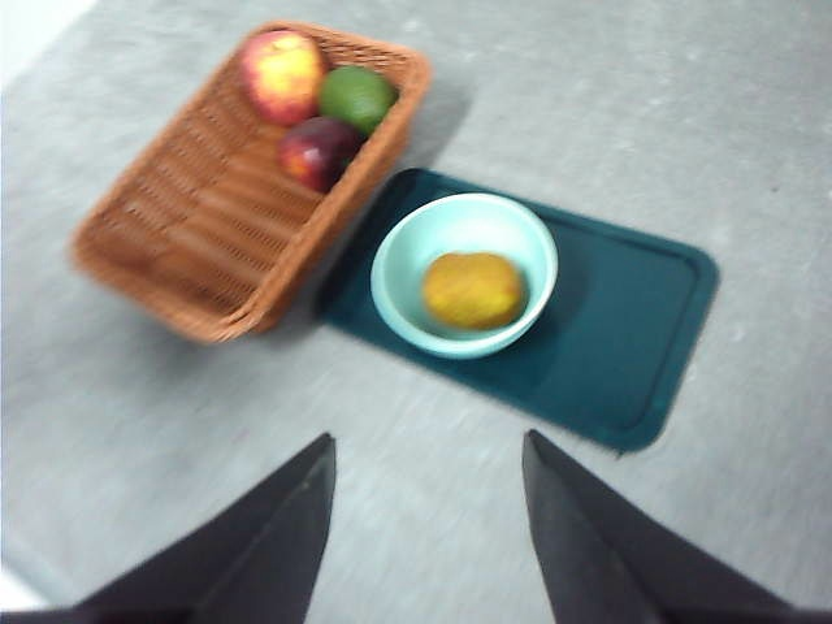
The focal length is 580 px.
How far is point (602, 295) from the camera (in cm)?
42.4
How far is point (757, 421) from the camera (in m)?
0.367
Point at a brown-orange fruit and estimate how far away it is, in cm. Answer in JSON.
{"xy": [472, 287], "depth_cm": 39.6}
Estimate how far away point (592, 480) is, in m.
0.099
